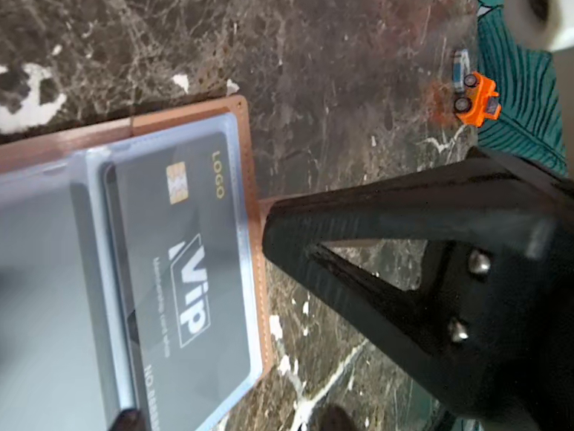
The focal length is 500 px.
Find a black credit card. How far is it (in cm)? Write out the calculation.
Position in the image: (174, 224)
Opposite edges: (164, 150), (205, 422)
Apparent size = √((205 − 164)² + (422 − 150)²) = 275 px
True size ≈ 8.7 cm
Depth = focal length × true size / apparent size = 500 × 8.7 / 275 = 15.8 cm
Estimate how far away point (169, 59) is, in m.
0.164
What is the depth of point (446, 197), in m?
0.146
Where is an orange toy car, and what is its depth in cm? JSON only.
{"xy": [476, 105], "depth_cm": 46.6}
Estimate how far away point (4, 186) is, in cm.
11.4
